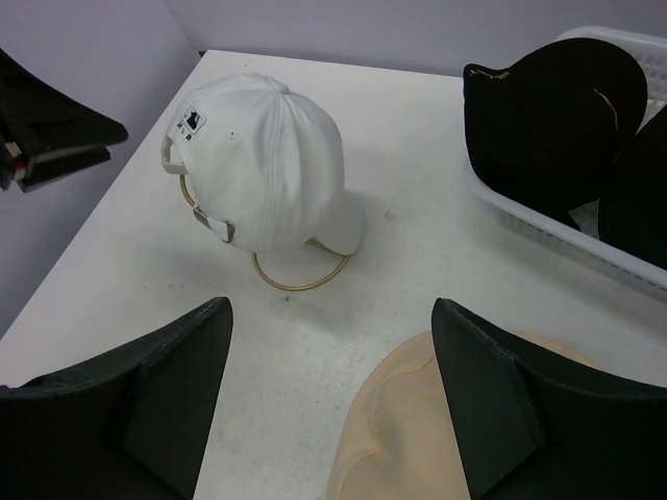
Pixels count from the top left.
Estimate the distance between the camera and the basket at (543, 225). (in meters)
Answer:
0.377 m
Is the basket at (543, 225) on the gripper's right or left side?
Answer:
right
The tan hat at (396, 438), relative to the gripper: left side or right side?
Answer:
right
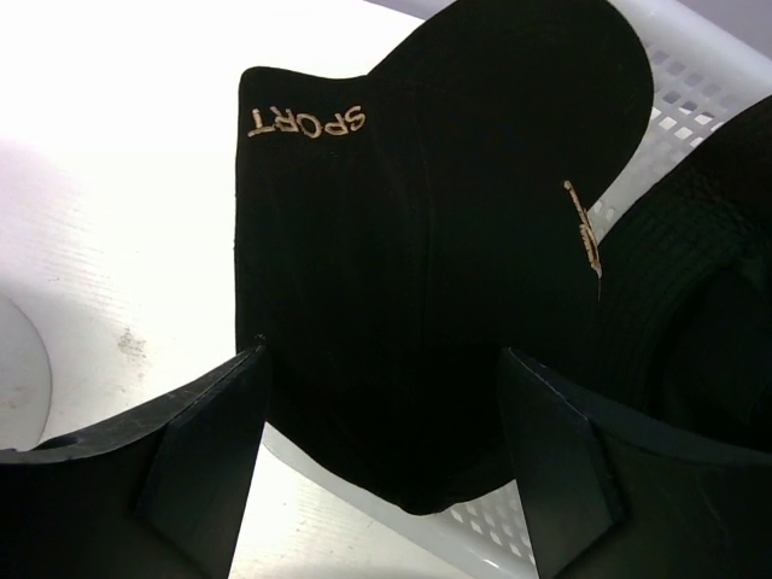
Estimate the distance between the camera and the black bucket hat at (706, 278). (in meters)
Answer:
0.233 m
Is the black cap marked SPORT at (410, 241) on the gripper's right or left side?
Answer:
right
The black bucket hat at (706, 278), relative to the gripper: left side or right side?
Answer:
right
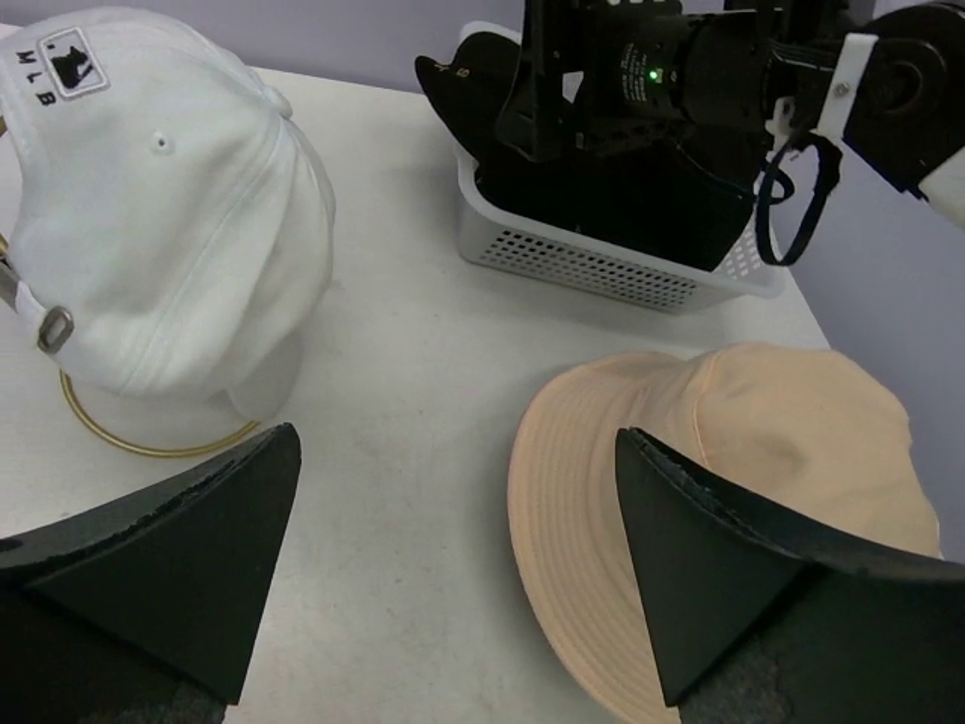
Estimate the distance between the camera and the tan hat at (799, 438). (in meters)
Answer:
0.275 m
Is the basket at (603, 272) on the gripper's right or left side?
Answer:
right
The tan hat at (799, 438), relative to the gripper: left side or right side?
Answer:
right
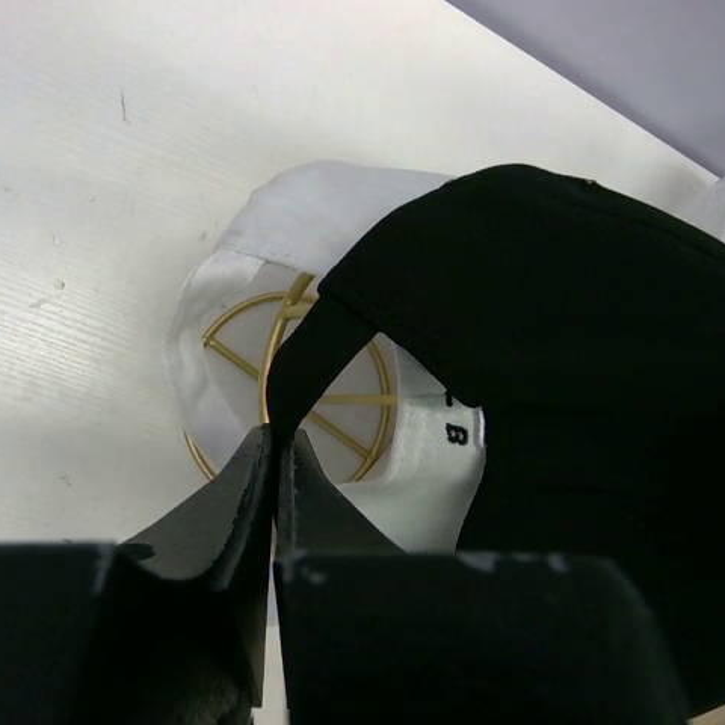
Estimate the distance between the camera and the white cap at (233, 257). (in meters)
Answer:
0.182 m
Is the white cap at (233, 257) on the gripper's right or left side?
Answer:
left
